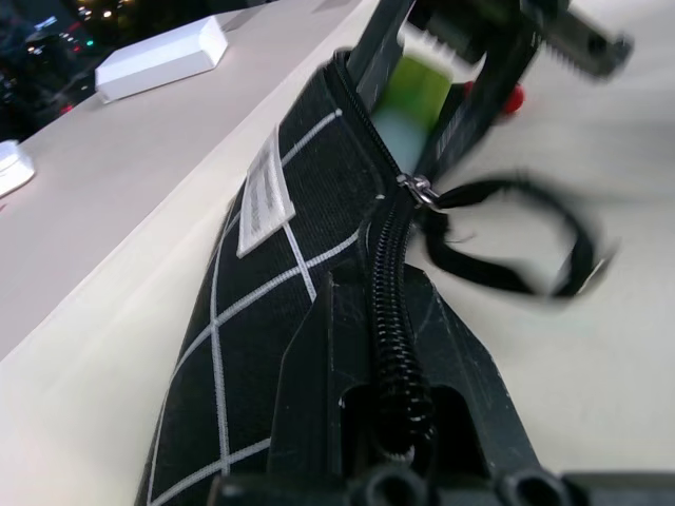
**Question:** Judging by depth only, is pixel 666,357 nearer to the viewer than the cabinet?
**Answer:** This photo doesn't show any cabinet.

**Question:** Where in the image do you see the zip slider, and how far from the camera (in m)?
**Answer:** 418,191, 0.106 m

